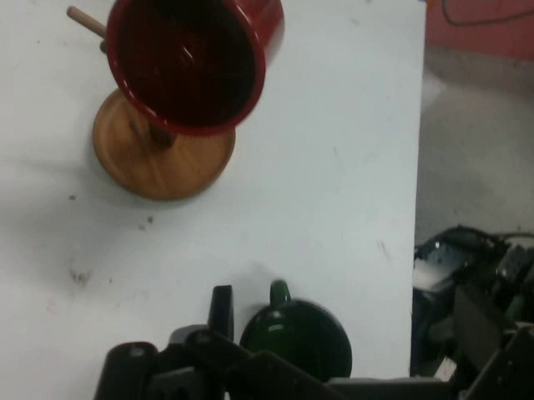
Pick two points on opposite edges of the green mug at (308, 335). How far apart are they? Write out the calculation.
True size ≈ 8.1 cm
Edges: (259, 311), (351, 357)
Size in pixels = √((351 - 259)² + (357 - 311)²) = 103 px
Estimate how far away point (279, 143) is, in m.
0.56
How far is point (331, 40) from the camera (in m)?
0.63
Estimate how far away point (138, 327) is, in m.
0.47
